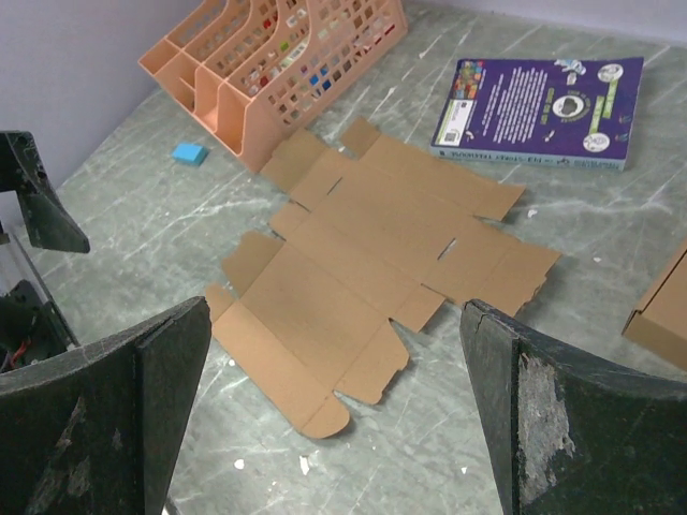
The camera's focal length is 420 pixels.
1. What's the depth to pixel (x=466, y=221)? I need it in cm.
44.9 centimetres
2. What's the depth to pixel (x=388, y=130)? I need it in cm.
55.2 centimetres
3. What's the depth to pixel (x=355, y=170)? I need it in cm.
54.0 centimetres
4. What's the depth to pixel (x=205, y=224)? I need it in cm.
59.6 centimetres
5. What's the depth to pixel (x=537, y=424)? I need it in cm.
9.0 centimetres
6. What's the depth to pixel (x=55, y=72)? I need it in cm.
74.0 centimetres
